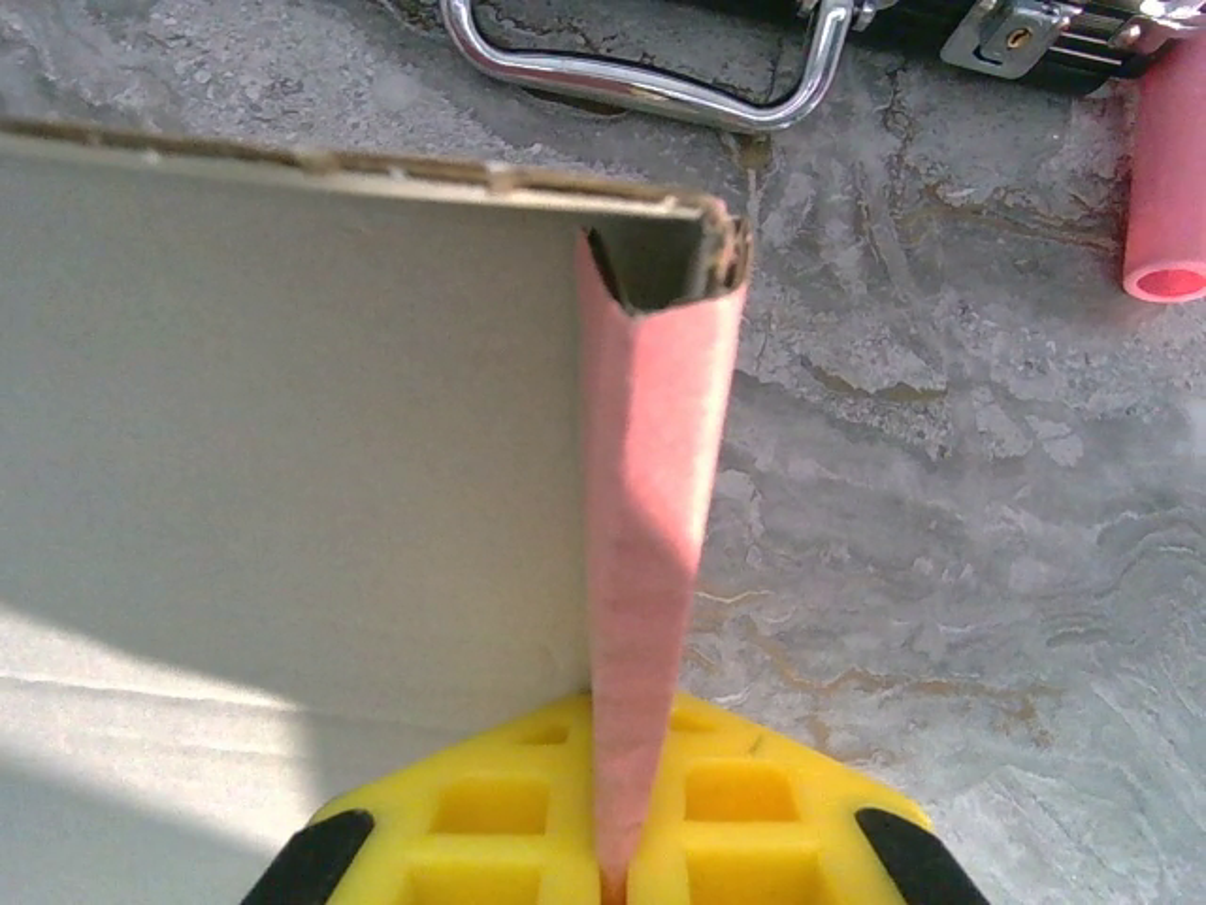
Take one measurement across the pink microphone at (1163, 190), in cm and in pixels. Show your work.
True size ≈ 6.9 cm
Edge pixels: (1163, 57), (1163, 302)
Size in the image = 302 − 57 = 245 px
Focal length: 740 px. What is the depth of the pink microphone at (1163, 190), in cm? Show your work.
Depth = focal length × true size / size in the image = 740 × 6.9 / 245 = 20.8 cm
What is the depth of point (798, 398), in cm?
18.5
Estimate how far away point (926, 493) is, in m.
0.18
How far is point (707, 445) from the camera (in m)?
0.05
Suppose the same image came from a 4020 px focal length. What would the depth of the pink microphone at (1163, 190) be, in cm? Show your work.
Depth = focal length × true size / size in the image = 4020 × 6.9 / 245 = 113.2 cm
